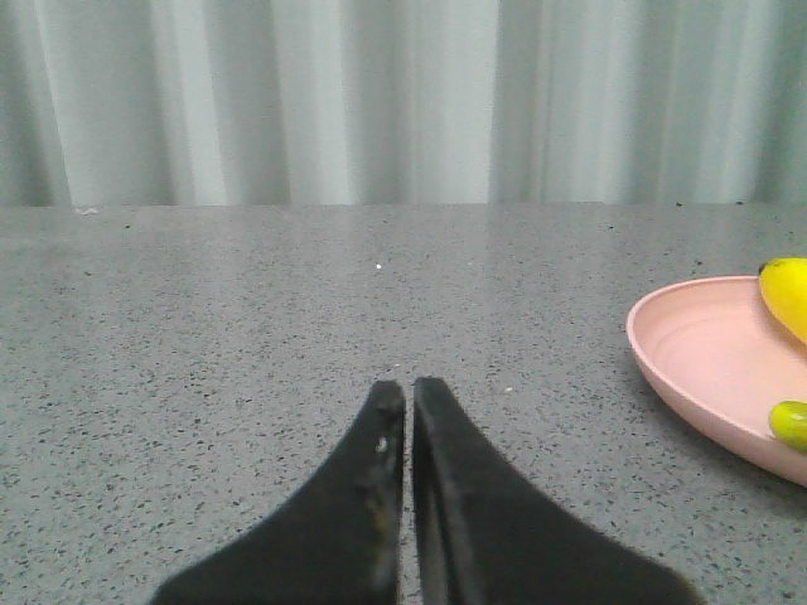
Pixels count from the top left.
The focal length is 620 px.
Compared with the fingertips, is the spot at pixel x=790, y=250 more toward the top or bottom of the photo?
Top.
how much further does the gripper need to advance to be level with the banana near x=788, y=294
21.4cm.
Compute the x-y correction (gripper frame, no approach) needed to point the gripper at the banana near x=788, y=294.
Right by 21.1cm, then down by 5.6cm.
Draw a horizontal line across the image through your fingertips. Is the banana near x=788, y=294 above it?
Yes.
